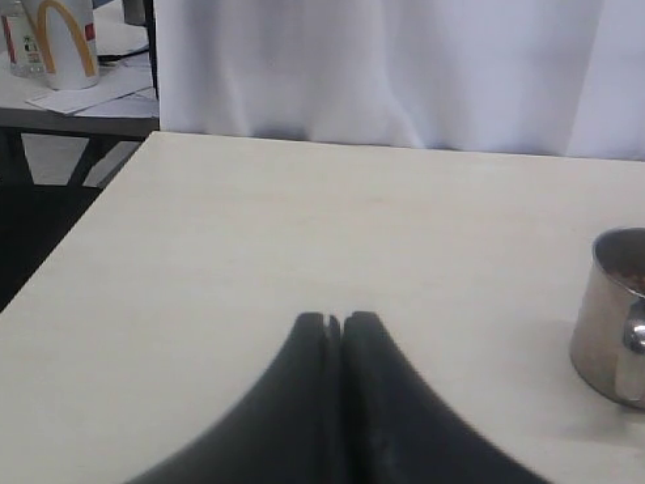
Of the point at (216,296) and the paper cup seen at (59,28), the lower depth value goes to the point at (216,296).
Seen from the camera, the bottle seen at (13,15) lies at a depth of 0.880 meters.
Given the point at (412,110) and the point at (105,471), the farther one from the lens is the point at (412,110).
A string stretched from the point at (105,471) to the paper cup seen at (59,28) would measure 0.648 meters.
The real-world distance between the point at (12,175) and the bottle seen at (13,15) is approximately 0.217 meters.
